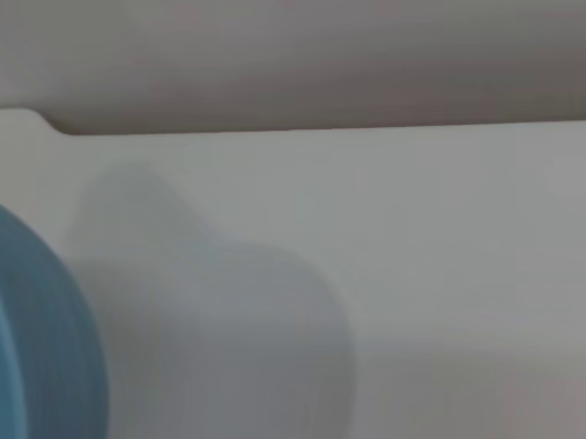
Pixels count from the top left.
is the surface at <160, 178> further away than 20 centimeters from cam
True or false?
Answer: true
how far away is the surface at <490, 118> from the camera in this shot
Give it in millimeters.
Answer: 337 millimeters.
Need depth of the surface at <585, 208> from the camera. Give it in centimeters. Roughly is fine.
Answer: 27 centimeters.
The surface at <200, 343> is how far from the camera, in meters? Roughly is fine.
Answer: Depth: 0.30 meters.
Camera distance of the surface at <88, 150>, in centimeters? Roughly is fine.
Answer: Roughly 40 centimeters.
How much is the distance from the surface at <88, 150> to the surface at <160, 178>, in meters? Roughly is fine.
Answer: Estimated: 0.06 meters.
